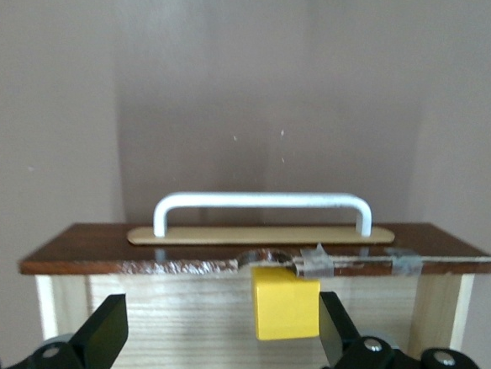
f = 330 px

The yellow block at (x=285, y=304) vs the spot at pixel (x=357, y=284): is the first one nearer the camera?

yes

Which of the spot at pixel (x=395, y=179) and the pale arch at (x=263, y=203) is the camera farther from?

spot at pixel (x=395, y=179)

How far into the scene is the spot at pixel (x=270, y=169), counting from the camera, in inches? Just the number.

15

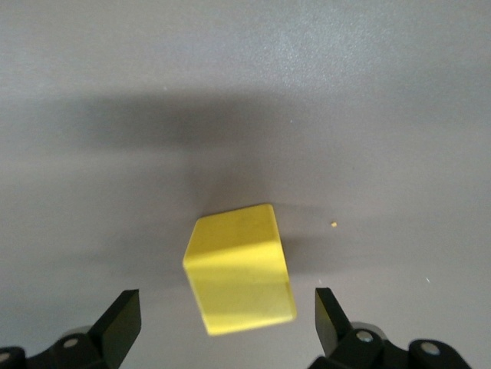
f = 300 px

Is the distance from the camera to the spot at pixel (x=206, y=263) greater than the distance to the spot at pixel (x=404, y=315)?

no

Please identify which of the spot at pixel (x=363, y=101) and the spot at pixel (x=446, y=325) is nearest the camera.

spot at pixel (x=363, y=101)

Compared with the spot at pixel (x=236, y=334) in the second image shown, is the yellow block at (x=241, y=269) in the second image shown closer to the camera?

yes

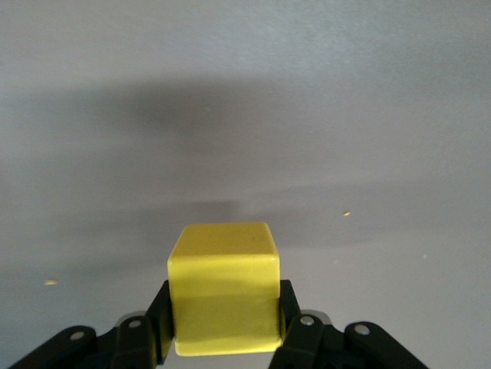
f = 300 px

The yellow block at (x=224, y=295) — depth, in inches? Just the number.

5

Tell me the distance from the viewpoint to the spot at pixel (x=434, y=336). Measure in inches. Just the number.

11

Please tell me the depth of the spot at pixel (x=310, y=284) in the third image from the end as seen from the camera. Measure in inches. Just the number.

9

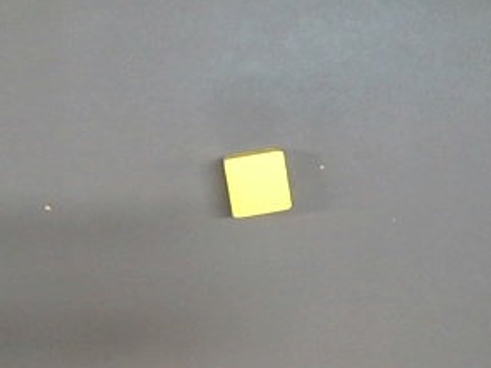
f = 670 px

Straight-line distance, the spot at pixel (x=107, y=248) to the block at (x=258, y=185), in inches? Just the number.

6

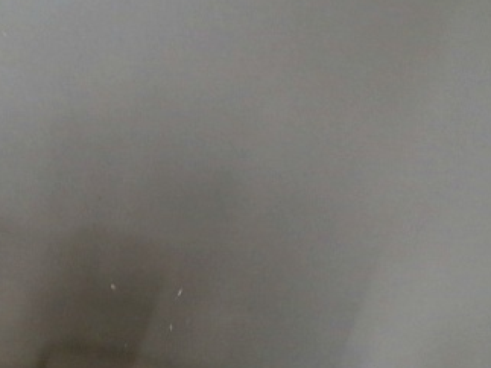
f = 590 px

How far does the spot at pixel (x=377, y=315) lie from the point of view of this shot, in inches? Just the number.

21

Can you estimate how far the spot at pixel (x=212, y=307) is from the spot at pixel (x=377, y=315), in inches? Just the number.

6

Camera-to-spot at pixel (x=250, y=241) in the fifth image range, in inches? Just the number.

19

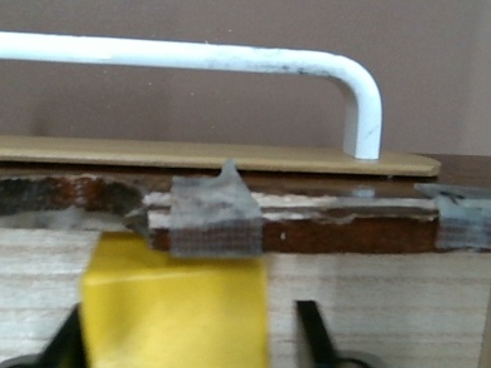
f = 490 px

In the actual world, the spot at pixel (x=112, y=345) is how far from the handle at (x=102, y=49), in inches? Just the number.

3

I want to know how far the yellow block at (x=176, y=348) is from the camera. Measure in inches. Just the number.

5

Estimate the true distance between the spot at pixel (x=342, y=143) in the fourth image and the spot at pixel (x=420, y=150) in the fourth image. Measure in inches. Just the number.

3

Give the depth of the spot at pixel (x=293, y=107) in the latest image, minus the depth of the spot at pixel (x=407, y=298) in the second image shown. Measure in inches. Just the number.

3

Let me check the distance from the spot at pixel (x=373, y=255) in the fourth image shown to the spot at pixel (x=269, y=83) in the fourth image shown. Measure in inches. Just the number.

7

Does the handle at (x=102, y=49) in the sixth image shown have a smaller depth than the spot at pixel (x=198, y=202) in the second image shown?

yes

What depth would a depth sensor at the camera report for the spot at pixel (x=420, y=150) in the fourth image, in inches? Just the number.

24

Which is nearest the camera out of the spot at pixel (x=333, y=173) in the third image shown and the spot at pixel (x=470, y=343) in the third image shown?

spot at pixel (x=333, y=173) in the third image shown

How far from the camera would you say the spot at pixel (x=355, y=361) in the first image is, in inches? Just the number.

4

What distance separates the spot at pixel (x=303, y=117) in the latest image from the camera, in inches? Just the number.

11

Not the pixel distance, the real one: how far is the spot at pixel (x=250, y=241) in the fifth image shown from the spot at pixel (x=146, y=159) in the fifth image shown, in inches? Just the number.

4

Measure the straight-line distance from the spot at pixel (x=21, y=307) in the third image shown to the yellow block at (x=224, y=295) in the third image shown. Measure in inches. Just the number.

9

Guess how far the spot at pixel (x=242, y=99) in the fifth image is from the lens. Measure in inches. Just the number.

18

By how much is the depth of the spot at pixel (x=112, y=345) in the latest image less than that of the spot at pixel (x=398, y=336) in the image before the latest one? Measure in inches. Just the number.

16

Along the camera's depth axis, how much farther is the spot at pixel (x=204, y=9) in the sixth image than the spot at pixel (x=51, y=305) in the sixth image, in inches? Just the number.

3

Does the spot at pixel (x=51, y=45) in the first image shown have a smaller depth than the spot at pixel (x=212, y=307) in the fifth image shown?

yes

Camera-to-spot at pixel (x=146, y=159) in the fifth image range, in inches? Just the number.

18

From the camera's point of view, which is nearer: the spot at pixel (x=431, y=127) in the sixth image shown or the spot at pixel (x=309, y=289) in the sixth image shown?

spot at pixel (x=309, y=289) in the sixth image shown

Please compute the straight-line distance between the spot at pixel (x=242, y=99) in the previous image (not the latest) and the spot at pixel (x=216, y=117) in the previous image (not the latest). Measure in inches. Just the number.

1

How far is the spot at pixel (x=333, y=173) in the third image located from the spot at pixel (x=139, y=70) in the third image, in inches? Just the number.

6

